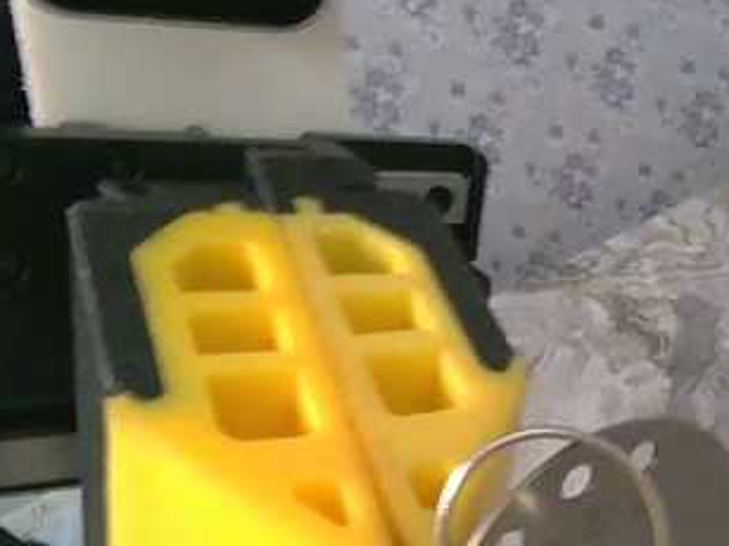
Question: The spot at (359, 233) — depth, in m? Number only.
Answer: 0.134

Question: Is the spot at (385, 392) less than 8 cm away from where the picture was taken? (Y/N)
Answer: N

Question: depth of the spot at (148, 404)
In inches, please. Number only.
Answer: 4.0

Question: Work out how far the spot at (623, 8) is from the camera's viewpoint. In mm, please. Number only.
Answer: 699

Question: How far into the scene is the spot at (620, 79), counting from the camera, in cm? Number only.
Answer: 72.1

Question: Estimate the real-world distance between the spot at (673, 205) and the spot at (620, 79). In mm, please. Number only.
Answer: 122

